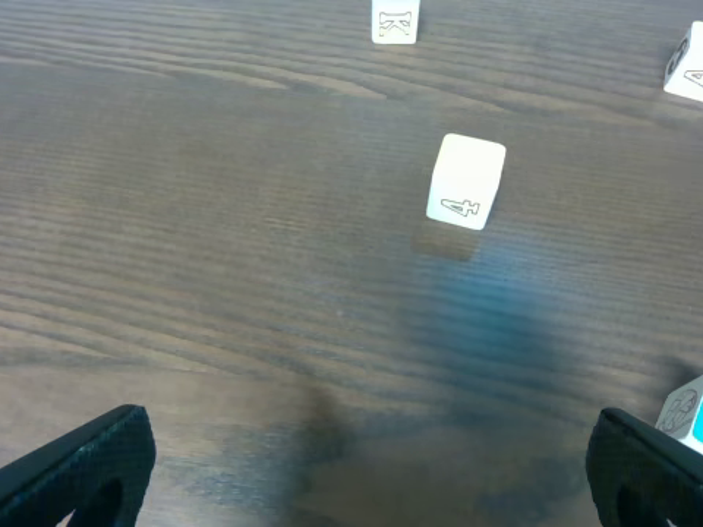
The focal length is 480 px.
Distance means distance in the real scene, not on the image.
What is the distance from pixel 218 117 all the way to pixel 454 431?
21.3 centimetres

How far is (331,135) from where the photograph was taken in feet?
0.882

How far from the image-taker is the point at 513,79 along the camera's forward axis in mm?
294

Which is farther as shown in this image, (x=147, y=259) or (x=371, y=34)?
(x=371, y=34)

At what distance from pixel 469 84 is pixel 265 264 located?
0.565 ft

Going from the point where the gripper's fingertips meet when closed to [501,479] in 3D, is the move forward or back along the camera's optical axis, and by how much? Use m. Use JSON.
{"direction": "forward", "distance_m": 0.078}

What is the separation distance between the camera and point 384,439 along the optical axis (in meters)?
0.182

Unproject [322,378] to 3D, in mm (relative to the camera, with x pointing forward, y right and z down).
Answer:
(195, -12, 47)

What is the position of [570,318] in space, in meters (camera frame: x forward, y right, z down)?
(0.206, 0.097, 0.024)

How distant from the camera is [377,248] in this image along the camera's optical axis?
8.98 inches

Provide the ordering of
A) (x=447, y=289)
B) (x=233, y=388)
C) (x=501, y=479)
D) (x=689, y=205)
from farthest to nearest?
(x=689, y=205), (x=447, y=289), (x=233, y=388), (x=501, y=479)

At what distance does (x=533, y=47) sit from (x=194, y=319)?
0.273 meters

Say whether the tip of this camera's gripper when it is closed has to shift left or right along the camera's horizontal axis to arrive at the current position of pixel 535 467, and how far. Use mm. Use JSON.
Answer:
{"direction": "right", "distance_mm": 67}

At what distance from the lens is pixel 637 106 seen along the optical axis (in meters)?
0.279

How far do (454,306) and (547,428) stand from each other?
0.061 metres

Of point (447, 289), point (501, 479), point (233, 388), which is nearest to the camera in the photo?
point (501, 479)

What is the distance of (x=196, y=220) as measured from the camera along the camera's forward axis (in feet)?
0.784

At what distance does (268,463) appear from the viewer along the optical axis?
7.04 inches

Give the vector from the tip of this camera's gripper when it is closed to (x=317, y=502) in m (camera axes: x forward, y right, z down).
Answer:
(0.076, -0.015, 0.053)

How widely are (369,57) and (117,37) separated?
0.559 feet

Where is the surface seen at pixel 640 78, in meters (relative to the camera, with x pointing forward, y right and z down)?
(0.292, 0.183, -0.117)

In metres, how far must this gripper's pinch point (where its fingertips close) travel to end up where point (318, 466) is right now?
0.094

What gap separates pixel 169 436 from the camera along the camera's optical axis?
18.5 centimetres

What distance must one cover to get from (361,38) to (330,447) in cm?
26.0

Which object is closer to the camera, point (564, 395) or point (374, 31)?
point (564, 395)

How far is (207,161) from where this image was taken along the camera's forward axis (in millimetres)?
260

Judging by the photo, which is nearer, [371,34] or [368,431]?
[368,431]
